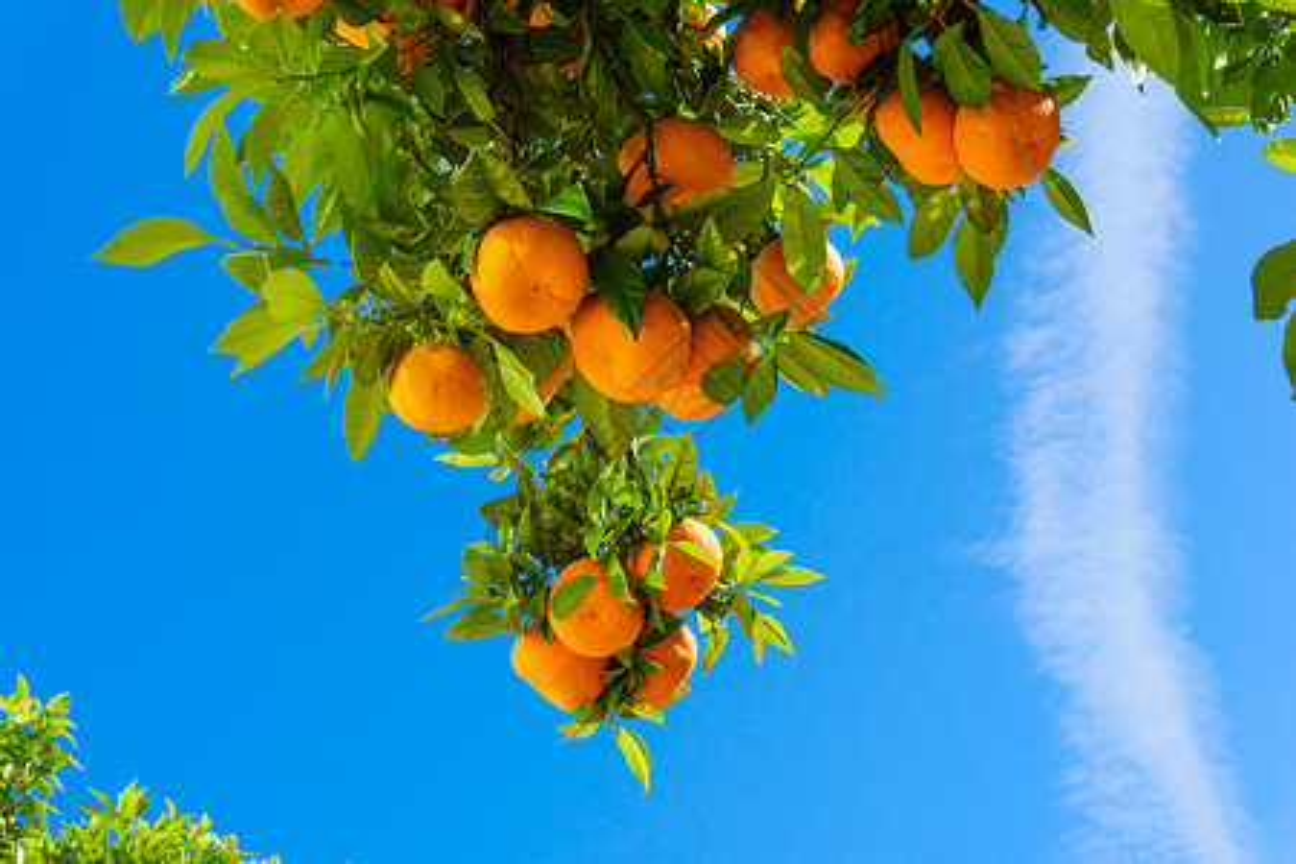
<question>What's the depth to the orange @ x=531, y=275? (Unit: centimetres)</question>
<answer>The camera is separated from the orange @ x=531, y=275 by 106.7 cm.</answer>
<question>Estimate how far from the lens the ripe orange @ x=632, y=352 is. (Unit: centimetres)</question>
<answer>Seen from the camera, the ripe orange @ x=632, y=352 lies at a depth of 108.6 cm.</answer>
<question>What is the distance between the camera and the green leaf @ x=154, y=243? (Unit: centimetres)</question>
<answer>The green leaf @ x=154, y=243 is at a depth of 118.9 cm.</answer>
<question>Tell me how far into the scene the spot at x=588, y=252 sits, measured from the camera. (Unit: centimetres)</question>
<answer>From where the picture was taken, the spot at x=588, y=252 is about 111.4 cm away.</answer>
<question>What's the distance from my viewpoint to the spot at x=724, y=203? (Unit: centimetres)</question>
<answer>The range from the camera to the spot at x=724, y=203 is 113.3 cm.</answer>
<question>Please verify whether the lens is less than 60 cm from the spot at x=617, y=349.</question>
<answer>Nope</answer>
